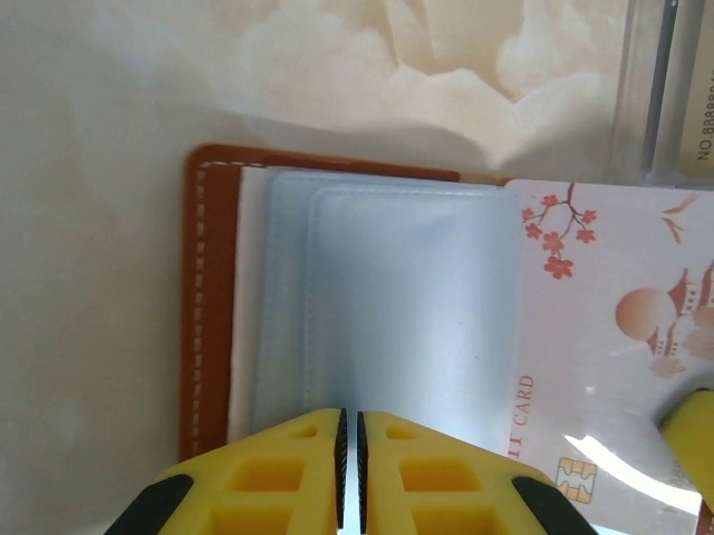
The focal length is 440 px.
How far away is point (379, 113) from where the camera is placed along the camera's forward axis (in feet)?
0.301

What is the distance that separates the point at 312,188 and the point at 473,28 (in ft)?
0.174

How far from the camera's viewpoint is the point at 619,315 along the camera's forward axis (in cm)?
10.3

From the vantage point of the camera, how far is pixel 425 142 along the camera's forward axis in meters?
0.098

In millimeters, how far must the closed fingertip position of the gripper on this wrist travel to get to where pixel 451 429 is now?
30

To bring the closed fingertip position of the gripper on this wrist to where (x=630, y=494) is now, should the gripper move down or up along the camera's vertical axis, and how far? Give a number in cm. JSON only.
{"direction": "down", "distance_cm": 2.0}

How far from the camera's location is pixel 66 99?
67mm

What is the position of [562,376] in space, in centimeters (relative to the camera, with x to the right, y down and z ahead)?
(5.3, 2.6, 10.9)

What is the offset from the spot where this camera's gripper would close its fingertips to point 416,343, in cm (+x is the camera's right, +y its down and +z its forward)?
(1.5, -1.7, 0.9)

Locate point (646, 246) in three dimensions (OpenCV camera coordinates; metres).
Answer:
(0.068, -0.006, 0.099)

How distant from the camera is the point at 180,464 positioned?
67mm

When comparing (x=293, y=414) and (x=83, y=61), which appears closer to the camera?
(x=83, y=61)

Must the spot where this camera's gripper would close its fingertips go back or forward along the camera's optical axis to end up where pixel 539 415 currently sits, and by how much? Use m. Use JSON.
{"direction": "forward", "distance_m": 0.019}

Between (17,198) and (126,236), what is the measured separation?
0.016m

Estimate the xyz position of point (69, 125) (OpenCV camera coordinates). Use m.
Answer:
(-0.044, -0.023, 0.068)

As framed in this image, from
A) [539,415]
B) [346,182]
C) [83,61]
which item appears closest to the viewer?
[83,61]

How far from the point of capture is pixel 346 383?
0.097 meters

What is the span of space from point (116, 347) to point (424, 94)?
0.263ft

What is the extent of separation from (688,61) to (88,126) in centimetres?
16.6

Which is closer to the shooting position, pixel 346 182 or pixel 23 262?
pixel 23 262

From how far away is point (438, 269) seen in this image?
0.335 ft

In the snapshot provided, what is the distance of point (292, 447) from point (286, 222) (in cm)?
4.1

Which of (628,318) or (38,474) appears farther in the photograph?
(628,318)

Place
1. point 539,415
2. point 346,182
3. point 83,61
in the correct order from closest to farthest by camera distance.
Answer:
point 83,61 → point 346,182 → point 539,415

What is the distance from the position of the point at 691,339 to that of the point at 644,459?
31mm

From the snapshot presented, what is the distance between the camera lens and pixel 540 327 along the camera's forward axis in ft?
0.358

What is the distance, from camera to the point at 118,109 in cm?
7.1
